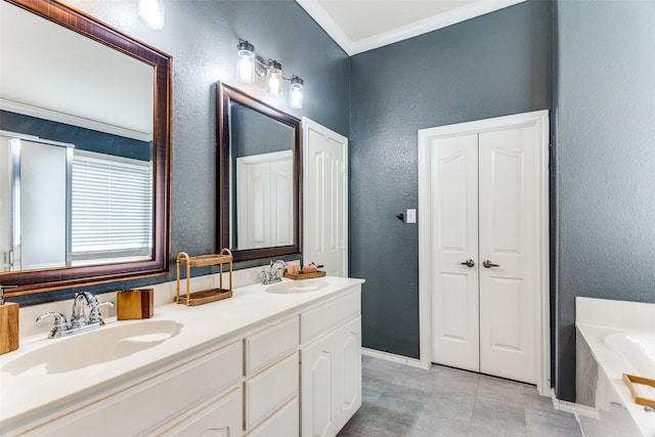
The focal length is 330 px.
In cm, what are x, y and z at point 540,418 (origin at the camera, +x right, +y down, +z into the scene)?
(136, 127, 212)

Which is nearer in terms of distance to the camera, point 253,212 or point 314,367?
point 314,367

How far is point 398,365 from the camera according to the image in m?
2.88

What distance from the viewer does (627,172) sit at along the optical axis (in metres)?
2.06

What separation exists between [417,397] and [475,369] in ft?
2.27

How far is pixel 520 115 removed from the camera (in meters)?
2.51

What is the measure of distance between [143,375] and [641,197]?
272cm

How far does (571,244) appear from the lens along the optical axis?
7.19 ft

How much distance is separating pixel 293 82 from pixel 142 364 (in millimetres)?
1961

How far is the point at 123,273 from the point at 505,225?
8.44ft

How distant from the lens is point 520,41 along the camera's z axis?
2.53 m

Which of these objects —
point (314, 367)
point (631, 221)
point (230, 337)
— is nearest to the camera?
point (230, 337)

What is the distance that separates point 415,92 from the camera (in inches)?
115

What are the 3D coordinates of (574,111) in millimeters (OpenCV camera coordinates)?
(1629, -708, 2193)

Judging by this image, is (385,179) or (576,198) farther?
(385,179)

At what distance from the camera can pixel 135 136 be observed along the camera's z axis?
56.6 inches

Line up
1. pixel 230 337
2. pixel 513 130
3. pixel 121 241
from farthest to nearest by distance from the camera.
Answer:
pixel 513 130, pixel 121 241, pixel 230 337

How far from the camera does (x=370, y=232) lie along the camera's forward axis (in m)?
3.10

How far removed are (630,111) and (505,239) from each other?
111 cm

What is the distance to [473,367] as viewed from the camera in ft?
9.00

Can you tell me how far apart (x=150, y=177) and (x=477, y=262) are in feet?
7.97

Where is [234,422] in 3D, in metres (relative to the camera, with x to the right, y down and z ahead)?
(-0.33, 0.71, 1.17)

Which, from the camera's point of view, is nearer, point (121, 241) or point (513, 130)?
point (121, 241)
